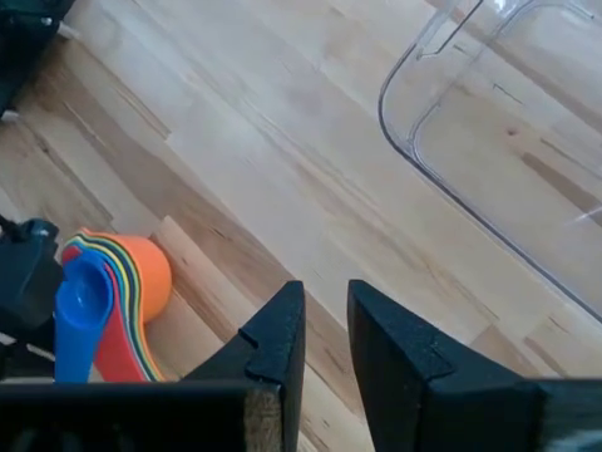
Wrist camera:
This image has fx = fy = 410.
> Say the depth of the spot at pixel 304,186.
The camera is 33.0 cm from the spot at pixel 304,186.
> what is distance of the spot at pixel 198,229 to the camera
That's 35.6 cm.
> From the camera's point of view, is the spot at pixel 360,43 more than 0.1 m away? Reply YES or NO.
YES
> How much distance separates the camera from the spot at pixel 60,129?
Looks like 39.6 cm.
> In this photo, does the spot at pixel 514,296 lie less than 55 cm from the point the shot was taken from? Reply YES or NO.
YES
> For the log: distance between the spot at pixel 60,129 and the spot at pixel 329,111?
Approximately 27.1 cm.
